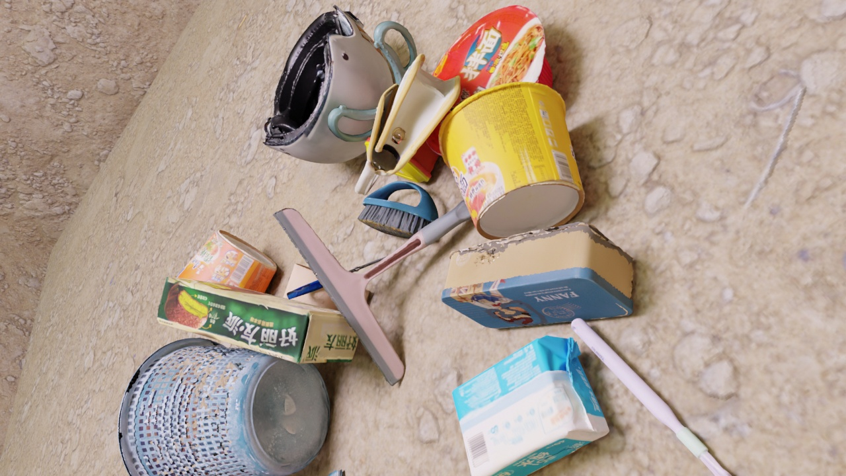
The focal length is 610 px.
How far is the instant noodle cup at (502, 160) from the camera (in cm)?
60.8
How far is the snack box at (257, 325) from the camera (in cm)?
76.6
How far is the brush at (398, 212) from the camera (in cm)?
79.6
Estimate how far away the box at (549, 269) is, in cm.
55.9
